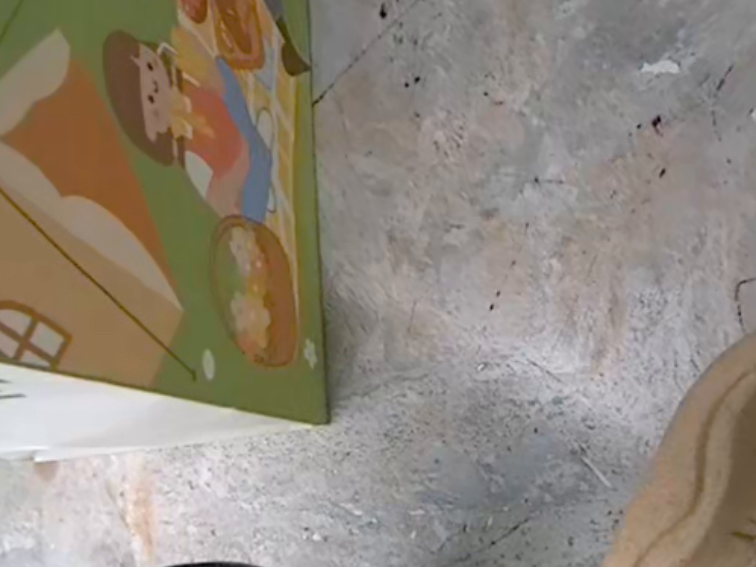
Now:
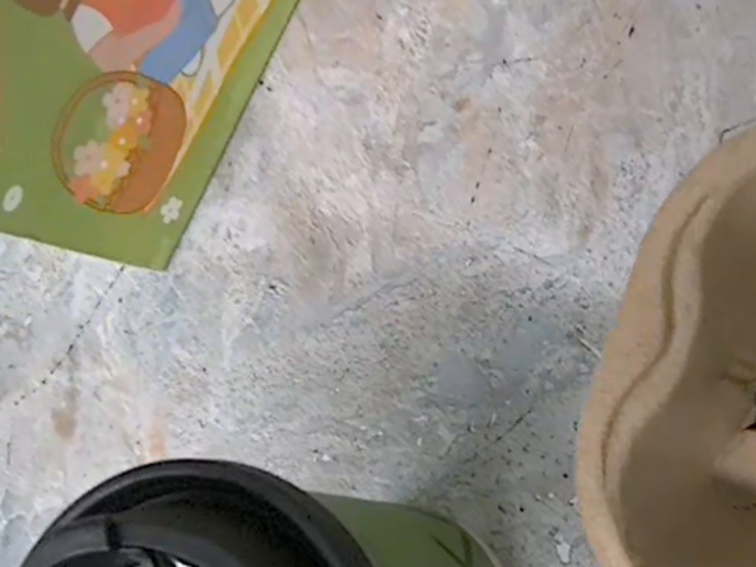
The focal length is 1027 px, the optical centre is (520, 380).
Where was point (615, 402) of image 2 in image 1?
[640, 552]
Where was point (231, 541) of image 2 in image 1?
out of view
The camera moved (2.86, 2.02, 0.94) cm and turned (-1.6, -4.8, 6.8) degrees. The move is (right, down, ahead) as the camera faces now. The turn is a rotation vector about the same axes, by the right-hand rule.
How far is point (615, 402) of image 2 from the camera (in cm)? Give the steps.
Same point in image 1: (640, 552)
Lens distortion: small, but non-square pixels can throw off triangulation
Estimated depth ≈ 21.2 cm
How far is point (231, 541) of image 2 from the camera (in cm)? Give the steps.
Same point in image 1: out of view, so can't triangulate
Estimated depth ≈ 18.5 cm
